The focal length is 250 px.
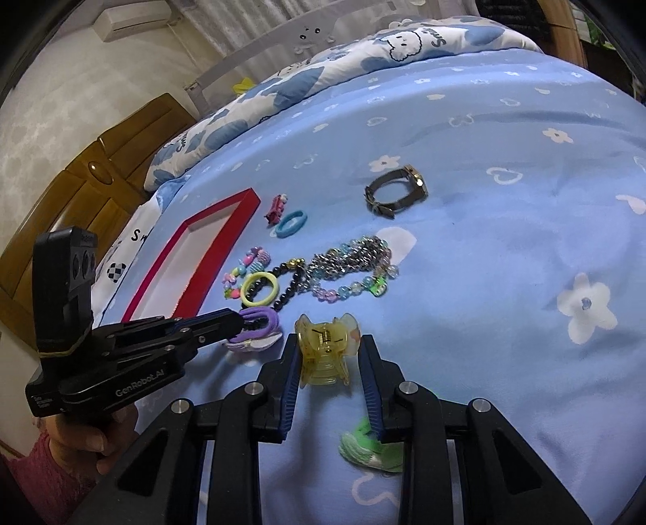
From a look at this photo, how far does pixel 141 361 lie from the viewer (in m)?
0.113

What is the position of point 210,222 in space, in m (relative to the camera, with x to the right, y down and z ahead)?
(-0.214, -0.099, 0.409)

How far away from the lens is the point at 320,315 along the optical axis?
0.175 metres

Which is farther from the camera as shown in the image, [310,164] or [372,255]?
[310,164]

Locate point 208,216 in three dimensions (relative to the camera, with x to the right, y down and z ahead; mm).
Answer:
(-217, -109, 405)

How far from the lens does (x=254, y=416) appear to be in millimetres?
65

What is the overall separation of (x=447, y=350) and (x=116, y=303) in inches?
28.25

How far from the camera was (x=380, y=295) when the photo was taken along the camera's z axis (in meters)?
0.163

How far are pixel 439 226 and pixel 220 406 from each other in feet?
0.590

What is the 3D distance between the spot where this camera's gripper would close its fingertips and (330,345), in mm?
14

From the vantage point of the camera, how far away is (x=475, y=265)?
0.141m

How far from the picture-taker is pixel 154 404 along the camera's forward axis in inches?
7.46

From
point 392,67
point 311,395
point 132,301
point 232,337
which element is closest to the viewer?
point 311,395

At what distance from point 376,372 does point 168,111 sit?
188.3cm

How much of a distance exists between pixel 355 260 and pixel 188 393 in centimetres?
19.1

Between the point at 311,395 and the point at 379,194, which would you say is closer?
the point at 311,395

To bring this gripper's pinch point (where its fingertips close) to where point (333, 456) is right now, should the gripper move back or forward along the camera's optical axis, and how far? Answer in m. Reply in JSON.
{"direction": "back", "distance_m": 0.021}

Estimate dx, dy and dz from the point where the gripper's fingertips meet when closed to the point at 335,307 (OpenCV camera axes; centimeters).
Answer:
(0.4, -1.5, 4.5)

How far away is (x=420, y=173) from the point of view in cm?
22.6

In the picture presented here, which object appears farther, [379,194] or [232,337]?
[379,194]

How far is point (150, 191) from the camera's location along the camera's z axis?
991 mm

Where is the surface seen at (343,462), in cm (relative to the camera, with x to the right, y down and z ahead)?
(0.8, 9.8, 10.4)

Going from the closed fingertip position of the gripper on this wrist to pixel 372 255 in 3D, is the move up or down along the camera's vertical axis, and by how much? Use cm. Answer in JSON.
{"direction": "up", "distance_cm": 5.3}

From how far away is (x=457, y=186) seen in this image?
0.191 m

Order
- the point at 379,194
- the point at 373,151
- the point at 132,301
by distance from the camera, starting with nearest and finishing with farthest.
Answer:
1. the point at 379,194
2. the point at 373,151
3. the point at 132,301

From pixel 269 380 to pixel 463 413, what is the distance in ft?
0.224

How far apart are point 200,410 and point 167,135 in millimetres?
1700
